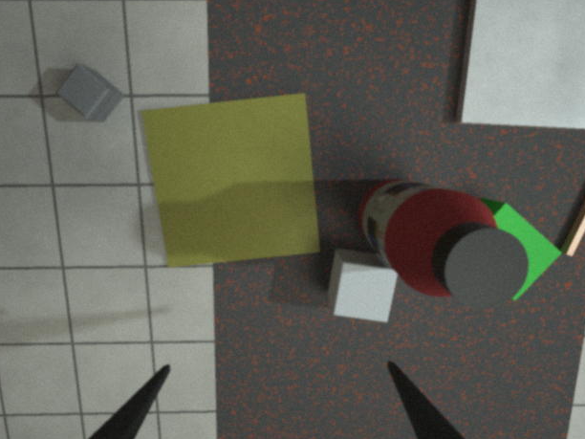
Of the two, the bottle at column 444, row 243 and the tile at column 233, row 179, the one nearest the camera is the bottle.
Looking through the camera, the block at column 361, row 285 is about 213 mm away.
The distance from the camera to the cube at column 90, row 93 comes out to 205 mm.
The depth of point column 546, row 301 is 251 mm.
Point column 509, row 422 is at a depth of 268 mm.
